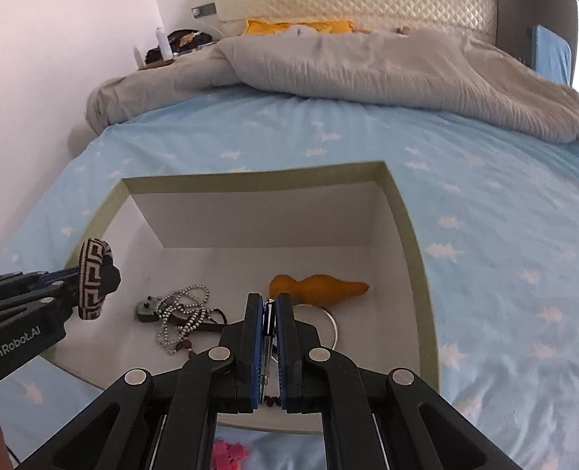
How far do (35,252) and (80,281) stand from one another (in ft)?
1.279

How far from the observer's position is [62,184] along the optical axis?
457 millimetres

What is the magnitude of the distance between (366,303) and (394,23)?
159.2cm

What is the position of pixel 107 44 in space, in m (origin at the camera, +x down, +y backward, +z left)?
(-1.022, -0.914, 0.936)

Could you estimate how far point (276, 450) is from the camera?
0.155 m

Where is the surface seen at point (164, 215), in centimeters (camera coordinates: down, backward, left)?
(-1.9, -24.8, 12.4)

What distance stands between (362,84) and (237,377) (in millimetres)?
567

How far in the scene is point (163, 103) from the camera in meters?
0.580

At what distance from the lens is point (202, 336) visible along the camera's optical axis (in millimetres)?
225

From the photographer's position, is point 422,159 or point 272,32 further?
point 272,32

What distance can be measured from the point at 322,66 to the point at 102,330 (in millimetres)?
605

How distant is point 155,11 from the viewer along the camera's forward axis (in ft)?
3.859

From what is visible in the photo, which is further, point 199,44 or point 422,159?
point 199,44

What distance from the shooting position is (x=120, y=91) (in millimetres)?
573

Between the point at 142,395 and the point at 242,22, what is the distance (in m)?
1.754

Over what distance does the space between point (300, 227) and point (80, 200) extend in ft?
1.434

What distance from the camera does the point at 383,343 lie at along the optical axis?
18.9cm

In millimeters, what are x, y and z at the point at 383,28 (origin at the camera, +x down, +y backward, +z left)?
(-1143, -1118, -559)

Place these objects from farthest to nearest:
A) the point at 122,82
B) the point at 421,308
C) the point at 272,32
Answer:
1. the point at 272,32
2. the point at 122,82
3. the point at 421,308

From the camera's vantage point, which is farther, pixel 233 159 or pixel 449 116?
pixel 449 116

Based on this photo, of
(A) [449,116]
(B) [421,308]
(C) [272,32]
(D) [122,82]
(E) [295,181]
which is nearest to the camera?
(B) [421,308]

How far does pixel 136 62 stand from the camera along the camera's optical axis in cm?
117.7

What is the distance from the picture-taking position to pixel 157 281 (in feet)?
0.872
